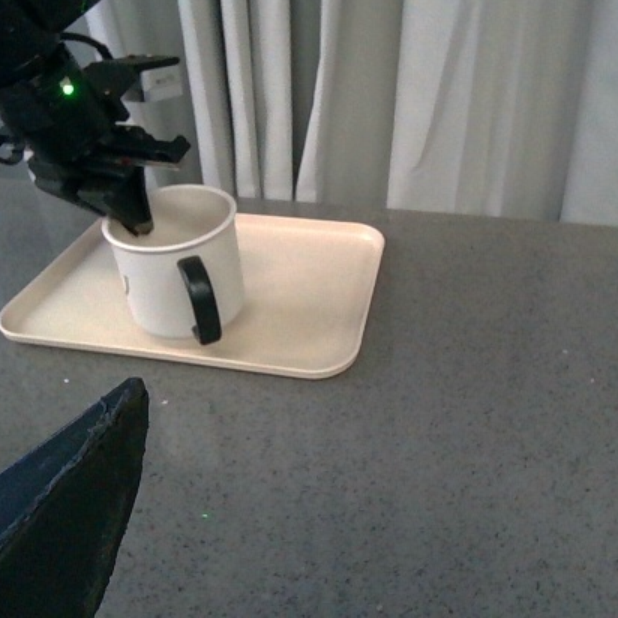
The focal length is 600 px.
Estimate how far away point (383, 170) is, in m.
0.674
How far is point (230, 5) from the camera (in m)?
0.577
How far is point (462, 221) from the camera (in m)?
0.656
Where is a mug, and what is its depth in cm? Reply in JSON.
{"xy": [182, 273], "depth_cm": 41.7}
